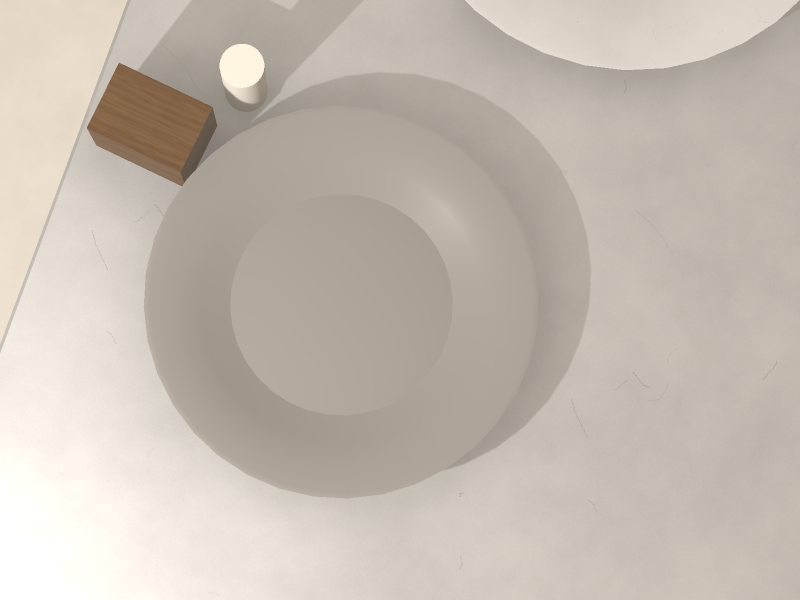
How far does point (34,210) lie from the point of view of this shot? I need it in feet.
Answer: 6.5 ft
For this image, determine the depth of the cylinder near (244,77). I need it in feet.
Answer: 4.2 ft
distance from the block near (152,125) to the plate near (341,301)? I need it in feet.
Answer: 0.5 ft
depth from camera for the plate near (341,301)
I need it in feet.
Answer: 4.4 ft
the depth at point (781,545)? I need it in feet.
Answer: 4.4 ft
